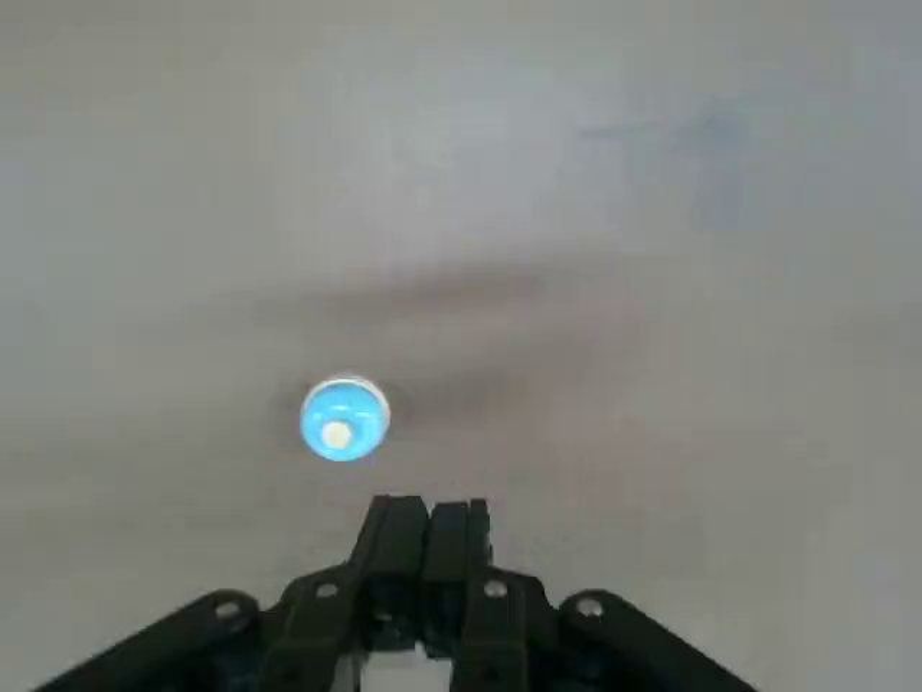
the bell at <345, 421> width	2.5 inches.
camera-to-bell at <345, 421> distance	15.5 inches.
